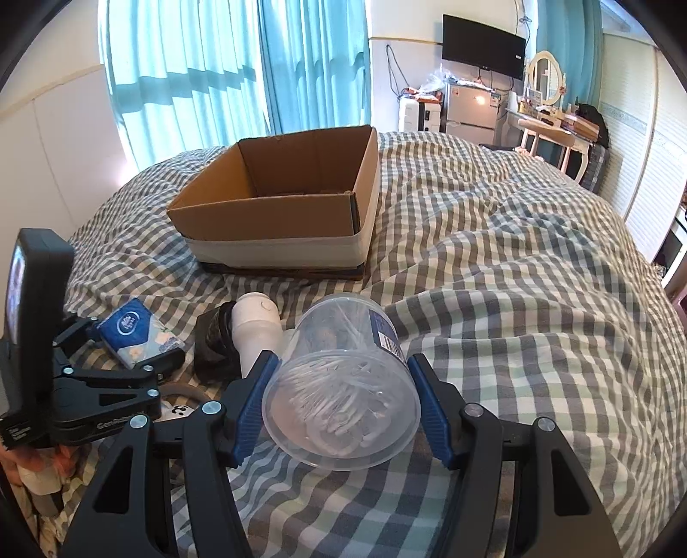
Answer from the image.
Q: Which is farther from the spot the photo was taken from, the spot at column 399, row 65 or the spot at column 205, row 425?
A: the spot at column 399, row 65
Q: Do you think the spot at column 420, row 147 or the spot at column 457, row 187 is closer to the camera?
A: the spot at column 457, row 187
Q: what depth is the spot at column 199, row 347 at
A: 20.9 cm
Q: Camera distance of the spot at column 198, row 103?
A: 105.1 cm
